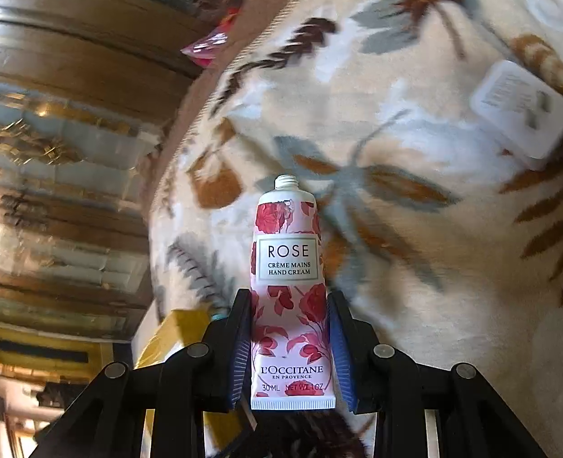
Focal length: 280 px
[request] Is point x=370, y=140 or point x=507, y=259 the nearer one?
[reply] point x=507, y=259
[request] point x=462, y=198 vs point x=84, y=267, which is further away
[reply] point x=84, y=267
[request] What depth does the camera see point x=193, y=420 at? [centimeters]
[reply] 5.0
